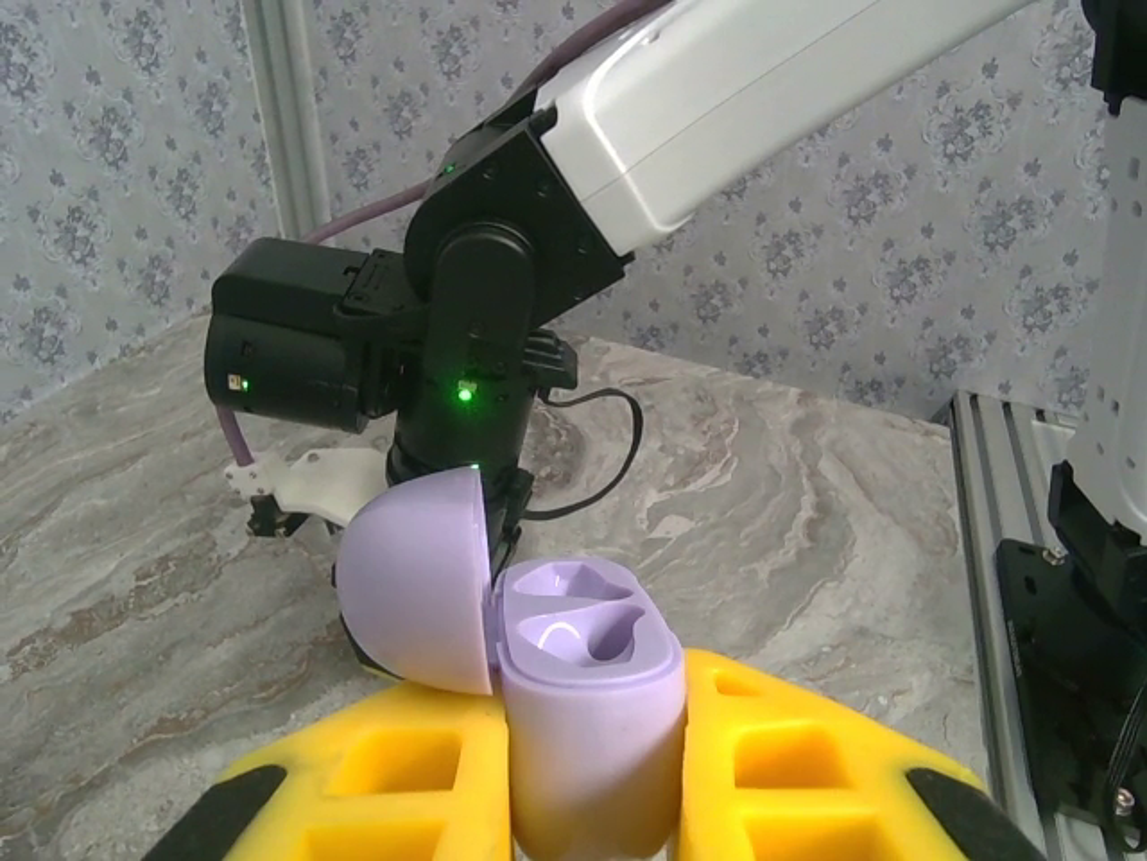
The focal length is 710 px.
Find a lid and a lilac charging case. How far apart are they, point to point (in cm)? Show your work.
Lid: at (413, 583), depth ≈ 7.2 cm
Lilac charging case: at (619, 757), depth ≈ 6.9 cm
Gap across the image ≈ 2.7 cm
Depth gap = 7.2 - 6.9 = 0.3 cm
Total distance = sqrt(gap across the image^2 + depth gap^2) = sqrt(2.7^2 + 0.3^2) = 2.7 cm
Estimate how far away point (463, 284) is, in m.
0.226
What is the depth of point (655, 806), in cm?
7.3
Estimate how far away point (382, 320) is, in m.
0.240
